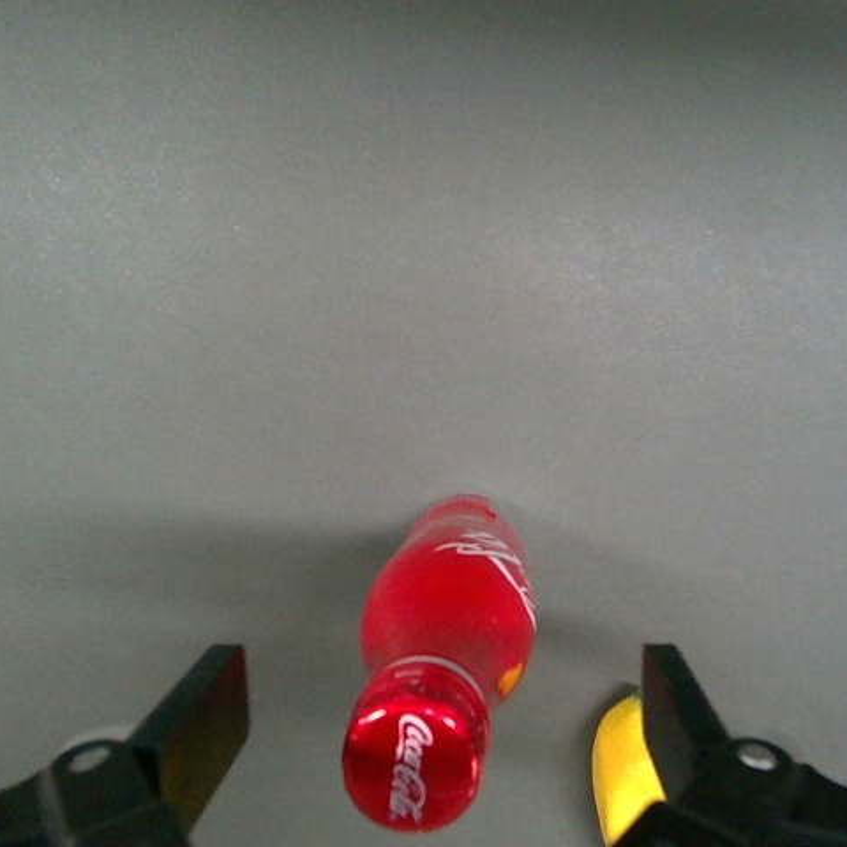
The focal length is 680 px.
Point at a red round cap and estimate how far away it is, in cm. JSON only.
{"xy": [413, 750], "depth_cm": 12.1}
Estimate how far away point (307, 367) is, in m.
0.31
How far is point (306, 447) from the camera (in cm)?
30.8
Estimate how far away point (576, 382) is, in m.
0.30
